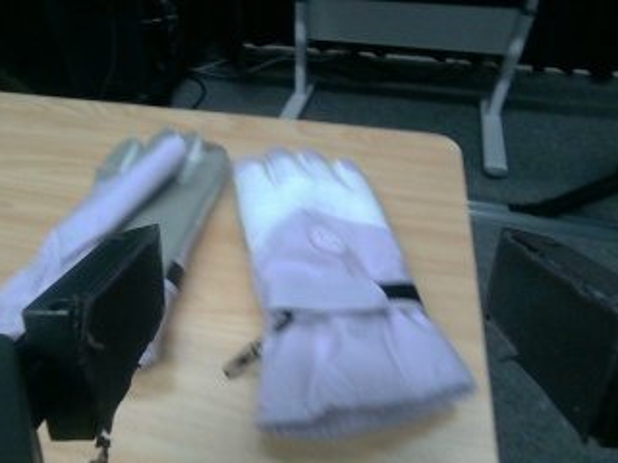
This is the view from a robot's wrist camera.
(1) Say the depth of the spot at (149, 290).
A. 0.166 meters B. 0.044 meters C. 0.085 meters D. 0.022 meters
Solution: C
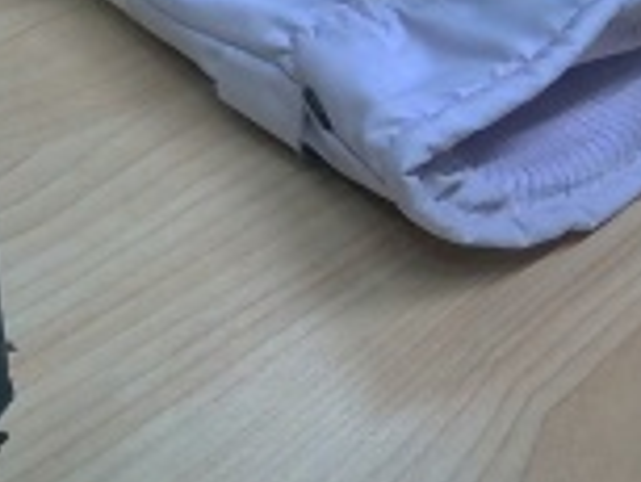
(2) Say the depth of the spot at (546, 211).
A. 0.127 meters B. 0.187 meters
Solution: B
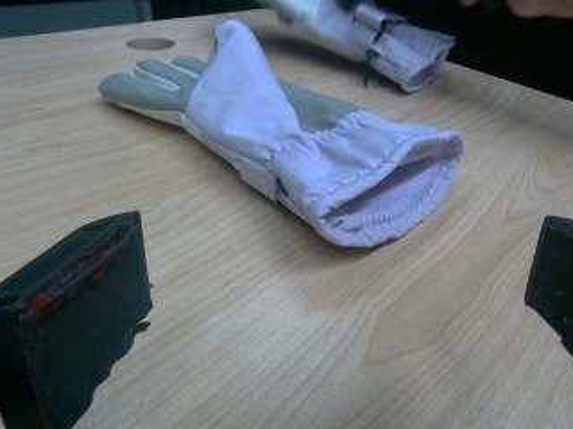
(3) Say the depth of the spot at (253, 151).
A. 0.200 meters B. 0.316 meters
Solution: A
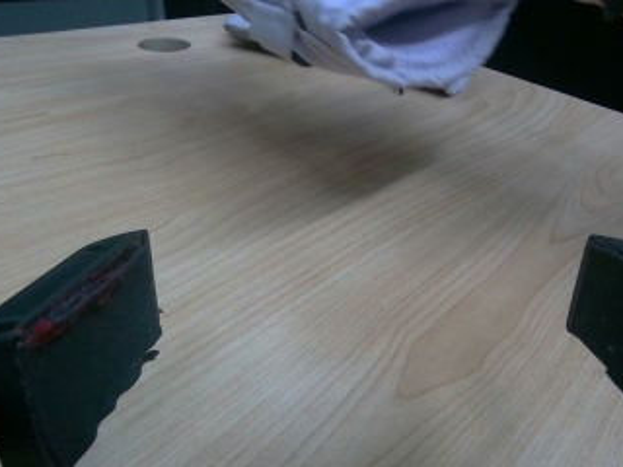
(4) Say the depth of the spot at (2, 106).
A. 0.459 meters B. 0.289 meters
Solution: B
